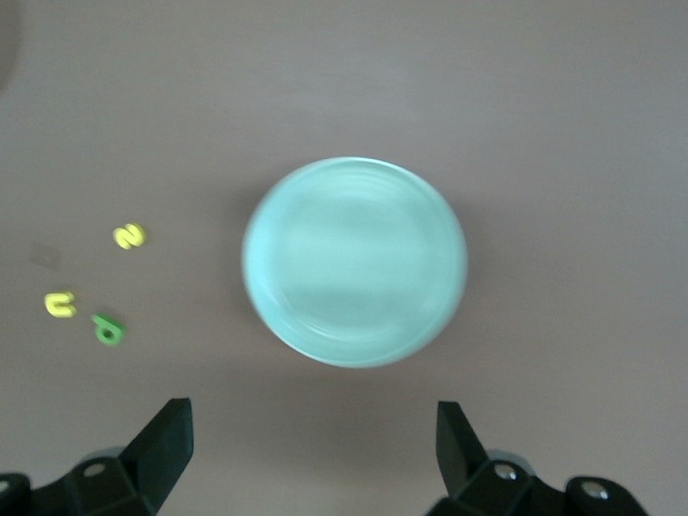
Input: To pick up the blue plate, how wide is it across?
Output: 0.205 m
